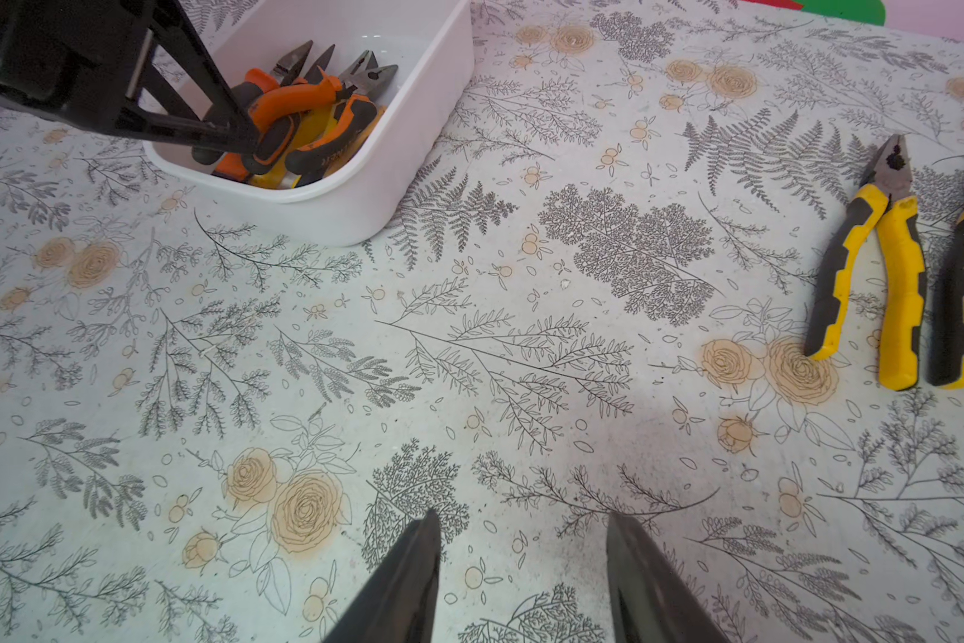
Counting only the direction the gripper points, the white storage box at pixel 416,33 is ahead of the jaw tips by 35 centimetres.
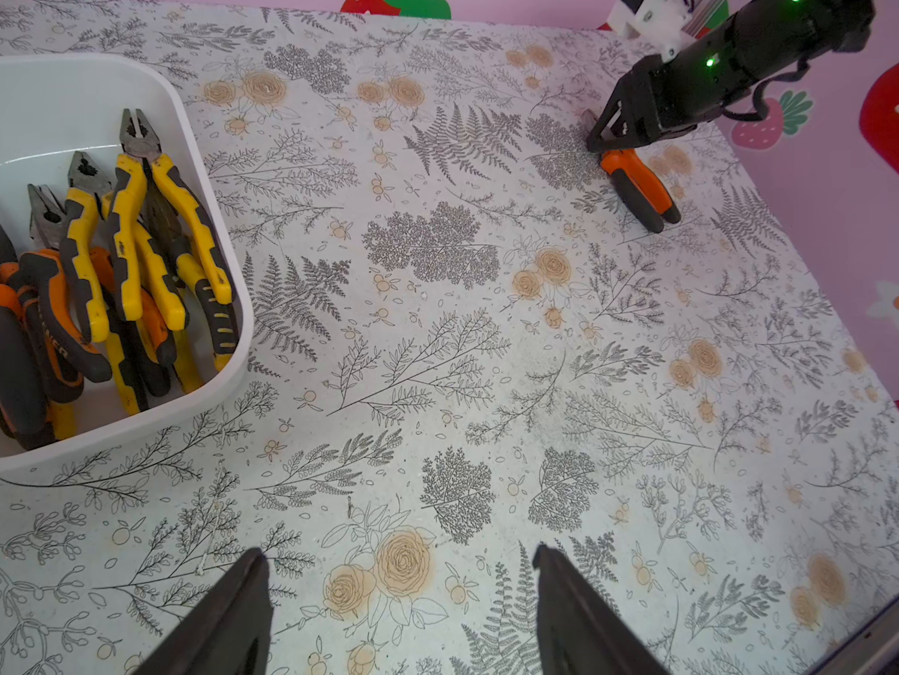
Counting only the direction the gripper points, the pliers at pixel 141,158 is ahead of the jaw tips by 23 centimetres.
